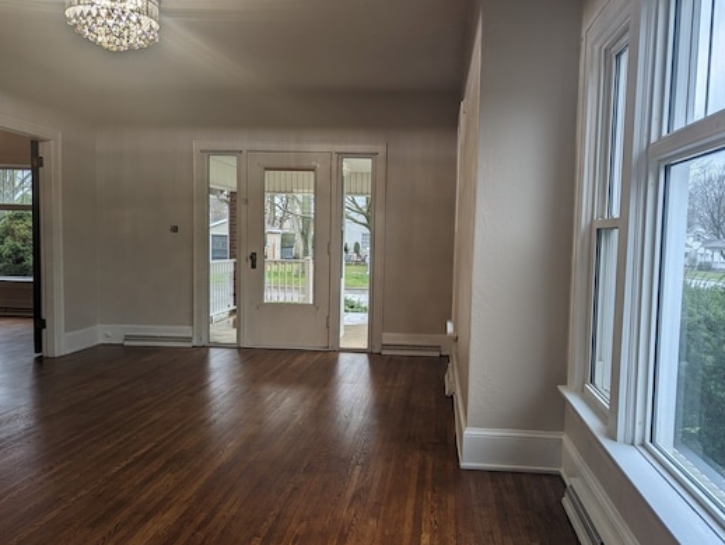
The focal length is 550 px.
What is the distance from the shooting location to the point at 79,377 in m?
4.66

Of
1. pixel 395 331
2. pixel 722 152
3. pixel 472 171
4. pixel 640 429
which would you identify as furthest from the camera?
pixel 395 331

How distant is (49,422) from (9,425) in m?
0.22

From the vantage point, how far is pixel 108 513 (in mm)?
2305

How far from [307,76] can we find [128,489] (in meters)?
3.99

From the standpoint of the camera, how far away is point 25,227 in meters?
8.43

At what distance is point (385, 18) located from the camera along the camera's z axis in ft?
12.7

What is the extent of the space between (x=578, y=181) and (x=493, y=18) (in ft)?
2.96

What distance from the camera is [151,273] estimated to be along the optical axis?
6132 millimetres

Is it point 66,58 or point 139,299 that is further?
point 139,299

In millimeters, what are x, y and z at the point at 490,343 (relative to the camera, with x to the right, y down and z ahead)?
(658, 367, 2764)

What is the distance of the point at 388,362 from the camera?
5432 mm

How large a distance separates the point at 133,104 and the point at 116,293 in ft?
6.71

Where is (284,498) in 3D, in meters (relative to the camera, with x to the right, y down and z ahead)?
(-0.35, 1.02, 2.45)

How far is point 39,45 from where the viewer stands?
4.55 metres

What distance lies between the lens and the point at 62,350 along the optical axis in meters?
5.52

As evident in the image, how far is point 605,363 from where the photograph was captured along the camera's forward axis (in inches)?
93.1

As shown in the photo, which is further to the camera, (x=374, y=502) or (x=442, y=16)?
(x=442, y=16)

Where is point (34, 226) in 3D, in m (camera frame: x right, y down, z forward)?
(-3.16, -0.44, 5.41)

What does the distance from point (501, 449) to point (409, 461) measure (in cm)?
49

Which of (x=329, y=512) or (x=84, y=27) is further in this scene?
(x=84, y=27)

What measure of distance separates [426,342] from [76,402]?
3295 mm

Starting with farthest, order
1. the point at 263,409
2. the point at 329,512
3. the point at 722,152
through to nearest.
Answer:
the point at 263,409, the point at 329,512, the point at 722,152
